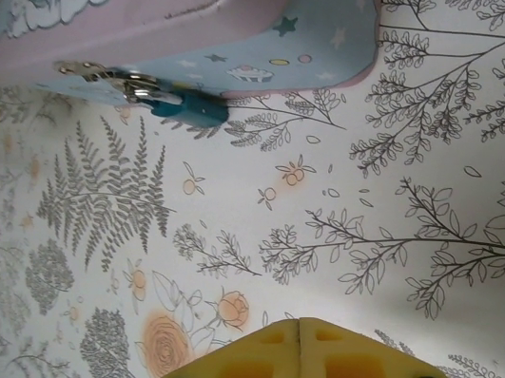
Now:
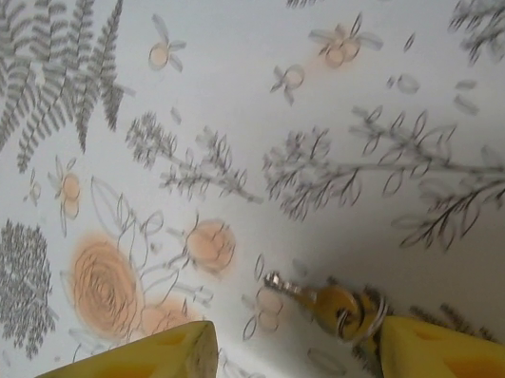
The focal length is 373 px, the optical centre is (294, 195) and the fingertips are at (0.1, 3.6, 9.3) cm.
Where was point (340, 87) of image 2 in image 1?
[297, 198]
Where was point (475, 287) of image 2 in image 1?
[392, 315]
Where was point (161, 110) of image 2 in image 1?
[193, 221]
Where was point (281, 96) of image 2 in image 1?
[264, 206]
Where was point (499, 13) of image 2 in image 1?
[374, 148]
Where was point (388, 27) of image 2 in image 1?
[317, 160]
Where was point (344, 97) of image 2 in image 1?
[300, 204]
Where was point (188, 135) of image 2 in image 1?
[212, 236]
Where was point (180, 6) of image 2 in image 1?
[199, 154]
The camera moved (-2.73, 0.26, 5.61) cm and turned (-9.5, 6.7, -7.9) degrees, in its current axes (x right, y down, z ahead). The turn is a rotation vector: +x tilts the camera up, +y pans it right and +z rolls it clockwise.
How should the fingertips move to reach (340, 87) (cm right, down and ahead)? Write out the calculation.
Same point in image 1: (297, 198)
Lens distortion: small
With the camera's turn undone = (297, 198) rotated by (9.5, -6.7, 7.9) degrees = (257, 133)
Shift in x = 257 - 340 = -83 px
Pixels from centre = 257 - 294 = -37 px
Depth = (focal length * move right - pixels from centre * move ahead) / shift = (373 * (-2.73) - (-37) * 5.61) / (-83) = (-1018.29 - (-207.57)) / (-83) = -810.72 / (-83) = 9.8 cm
Right of the camera = (x - centre x) * depth / focal length = (340 - 294) * 9.8 / 373 = 1.2 cm
Down from the camera = (y - centre y) * depth / focal length = (87 - 195) * 9.8 / 373 = -2.8 cm
From the fingertips = (right, down, depth) - fingertips = (1.2, -2.8, 9.8) - (0.1, 3.6, 9.3) = (1.1, -6.4, 0.5) cm
Is that point where the fingertips would close? no
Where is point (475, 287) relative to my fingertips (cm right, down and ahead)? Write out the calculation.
Same point in image 1: (392, 315)
Lens distortion: small
With the camera's turn undone = (392, 315) rotated by (9.5, -6.7, 7.9) degrees = (332, 257)
Shift in x = 332 - 475 = -143 px
Pixels from centre = 332 - 294 = 38 px
Depth = (focal length * move right - pixels from centre * move ahead) / shift = (373 * (-2.73) - 38 * 5.61) / (-143) = (-1018.29 - 213.18) / (-143) = -1231.47 / (-143) = 8.6 cm
Right of the camera = (x - centre x) * depth / focal length = (475 - 294) * 8.6 / 373 = 4.2 cm
Down from the camera = (y - centre y) * depth / focal length = (287 - 195) * 8.6 / 373 = 2.1 cm
From the fingertips = (right, down, depth) - fingertips = (4.2, 2.1, 8.6) - (0.1, 3.6, 9.3) = (4.1, -1.5, -0.7) cm
Is that point where the fingertips would close? maybe
